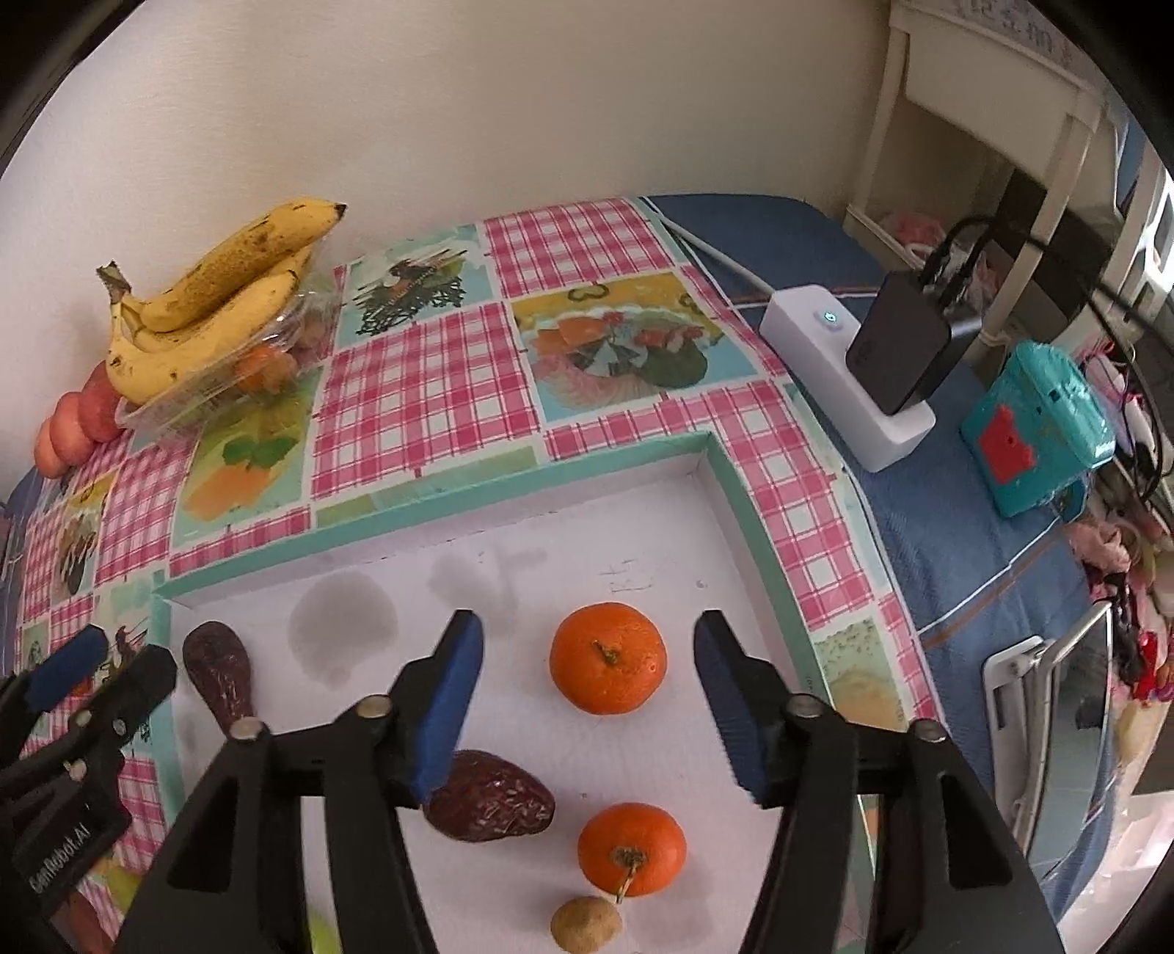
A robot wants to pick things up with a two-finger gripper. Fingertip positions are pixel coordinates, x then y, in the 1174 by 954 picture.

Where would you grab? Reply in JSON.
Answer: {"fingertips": [[525, 652], [688, 674]]}

